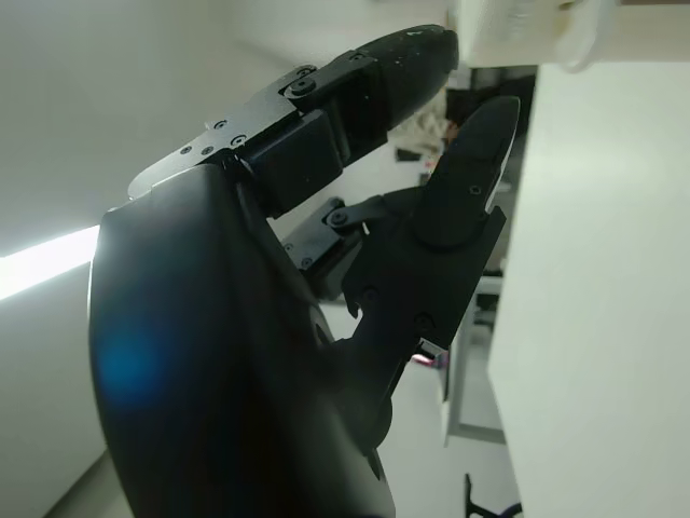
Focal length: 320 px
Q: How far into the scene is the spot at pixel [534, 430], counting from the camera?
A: 41.1 cm or so.
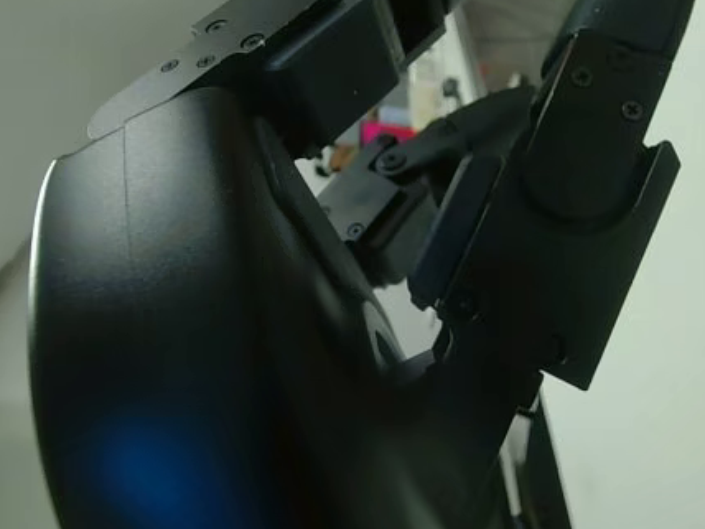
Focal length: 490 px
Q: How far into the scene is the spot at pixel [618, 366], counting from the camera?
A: 40.0 cm or so.
